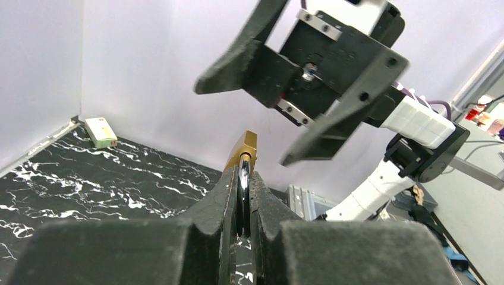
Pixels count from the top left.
For a two-finger grasp, how wide is the small box at (100, 132)?
A. 8.7 inches
B. 2.4 inches
C. 1.3 inches
D. 4.6 inches
B
